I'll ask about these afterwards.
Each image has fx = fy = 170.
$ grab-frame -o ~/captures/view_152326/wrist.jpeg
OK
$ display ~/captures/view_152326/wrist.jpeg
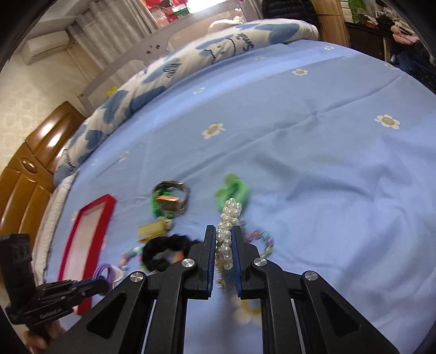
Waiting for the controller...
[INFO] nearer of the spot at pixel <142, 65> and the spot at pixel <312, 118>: the spot at pixel <312, 118>
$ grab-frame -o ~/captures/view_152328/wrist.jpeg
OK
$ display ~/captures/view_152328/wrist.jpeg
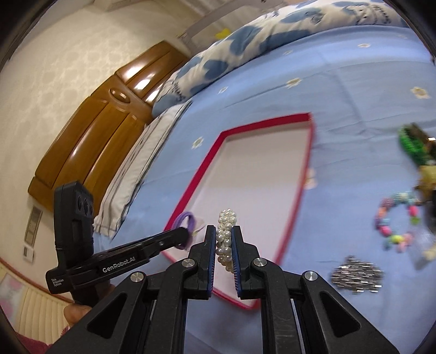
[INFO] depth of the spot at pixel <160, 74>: 112.7cm
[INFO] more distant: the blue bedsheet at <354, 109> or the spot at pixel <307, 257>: the blue bedsheet at <354, 109>
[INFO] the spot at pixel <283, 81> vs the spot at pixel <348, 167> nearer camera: the spot at pixel <348, 167>
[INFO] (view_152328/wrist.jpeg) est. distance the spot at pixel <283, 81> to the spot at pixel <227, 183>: 33.1cm
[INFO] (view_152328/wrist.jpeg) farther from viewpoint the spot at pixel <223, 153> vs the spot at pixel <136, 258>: the spot at pixel <223, 153>
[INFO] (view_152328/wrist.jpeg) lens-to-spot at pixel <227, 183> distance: 29.5cm
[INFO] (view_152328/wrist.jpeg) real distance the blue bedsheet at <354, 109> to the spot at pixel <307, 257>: 24.7cm
